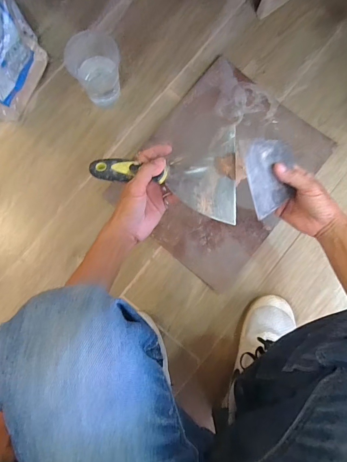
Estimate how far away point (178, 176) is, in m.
0.426
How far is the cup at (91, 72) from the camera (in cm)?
60.3
